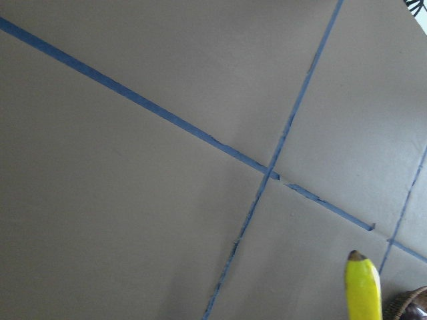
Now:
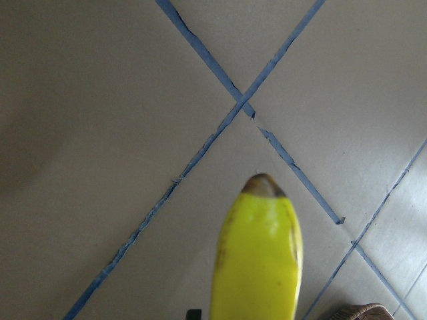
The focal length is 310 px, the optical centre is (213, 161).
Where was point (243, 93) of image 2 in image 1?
[267, 166]
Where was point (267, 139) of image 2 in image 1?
[293, 189]
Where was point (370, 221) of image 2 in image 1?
[399, 218]
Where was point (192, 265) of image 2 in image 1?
[262, 296]
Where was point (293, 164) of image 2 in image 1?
[318, 199]
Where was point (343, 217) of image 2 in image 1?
[374, 223]
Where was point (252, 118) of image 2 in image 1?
[278, 180]
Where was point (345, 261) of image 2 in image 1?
[386, 258]
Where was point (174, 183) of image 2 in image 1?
[235, 243]
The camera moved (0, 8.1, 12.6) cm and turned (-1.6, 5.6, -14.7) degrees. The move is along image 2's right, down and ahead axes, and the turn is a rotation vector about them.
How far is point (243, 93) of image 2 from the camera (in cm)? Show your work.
Same point in image 1: (267, 166)
Lens distortion: small
With the camera's turn undone = (267, 166) rotated by (1.6, -5.6, 14.7) degrees = (235, 167)
Parallax in y = 167 - 93 = 74 px
Pixels from centre = 167 - 161 = 6 px
Depth = (focal length * move down - pixels from centre * move ahead) / parallax = (310 * 8.1 - 6 * 12.6) / 74 = (2511 - 75.6) / 74 = 2435.4 / 74 = 32.9 cm
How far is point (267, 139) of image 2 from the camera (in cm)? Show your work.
Same point in image 1: (293, 189)
Lens distortion: small
With the camera's turn undone = (293, 189) rotated by (1.6, -5.6, 14.7) degrees = (253, 195)
Parallax in y = 195 - 139 = 56 px
Pixels from centre = 195 - 161 = 34 px
Depth = (focal length * move down - pixels from centre * move ahead) / parallax = (310 * 8.1 - 34 * 12.6) / 56 = (2511 - 428.4) / 56 = 2082.6 / 56 = 37.2 cm
